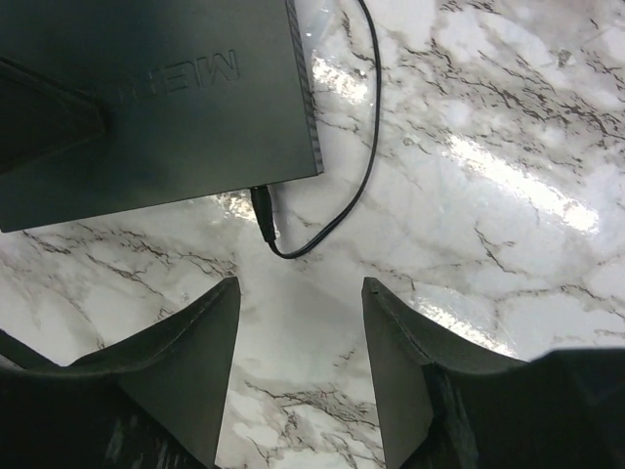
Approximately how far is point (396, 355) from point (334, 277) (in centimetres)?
10.5

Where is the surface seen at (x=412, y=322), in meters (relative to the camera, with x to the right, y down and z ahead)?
(0.025, 0.022, 0.097)

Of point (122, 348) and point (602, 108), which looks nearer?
point (122, 348)

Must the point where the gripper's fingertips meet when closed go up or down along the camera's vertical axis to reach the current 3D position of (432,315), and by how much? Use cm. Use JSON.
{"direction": "down", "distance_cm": 1.9}

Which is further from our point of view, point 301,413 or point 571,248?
point 301,413

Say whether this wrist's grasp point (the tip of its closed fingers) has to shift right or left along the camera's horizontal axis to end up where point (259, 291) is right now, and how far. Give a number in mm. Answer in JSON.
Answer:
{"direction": "left", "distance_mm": 23}

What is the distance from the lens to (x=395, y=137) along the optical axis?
17.3 centimetres

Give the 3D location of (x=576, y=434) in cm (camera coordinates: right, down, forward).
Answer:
(2.3, 1.7, 3.3)

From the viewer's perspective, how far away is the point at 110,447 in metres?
0.06

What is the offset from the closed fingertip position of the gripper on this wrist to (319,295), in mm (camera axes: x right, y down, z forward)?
(8, 10, 45)

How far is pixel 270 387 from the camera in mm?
210

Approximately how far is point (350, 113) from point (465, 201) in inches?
2.60

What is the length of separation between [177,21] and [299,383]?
0.591 ft

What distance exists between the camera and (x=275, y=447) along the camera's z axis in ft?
0.72

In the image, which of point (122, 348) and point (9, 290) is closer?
point (122, 348)

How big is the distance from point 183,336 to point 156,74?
118mm

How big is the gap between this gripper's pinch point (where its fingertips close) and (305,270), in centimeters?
4.4

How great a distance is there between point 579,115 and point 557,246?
2.25 inches

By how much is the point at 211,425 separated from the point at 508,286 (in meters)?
0.14

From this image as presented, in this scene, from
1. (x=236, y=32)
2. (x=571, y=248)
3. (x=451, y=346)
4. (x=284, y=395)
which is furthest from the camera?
(x=284, y=395)

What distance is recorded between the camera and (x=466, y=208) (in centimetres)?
17.5

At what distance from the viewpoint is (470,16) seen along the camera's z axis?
6.22 inches

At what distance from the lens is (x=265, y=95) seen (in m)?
0.15

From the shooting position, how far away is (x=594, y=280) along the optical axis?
0.570ft

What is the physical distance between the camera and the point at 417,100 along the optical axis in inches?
6.62

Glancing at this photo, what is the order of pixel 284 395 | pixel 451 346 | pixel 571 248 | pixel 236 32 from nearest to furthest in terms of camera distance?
pixel 451 346 < pixel 236 32 < pixel 571 248 < pixel 284 395

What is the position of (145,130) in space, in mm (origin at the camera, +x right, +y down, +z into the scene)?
(-72, -45, 163)
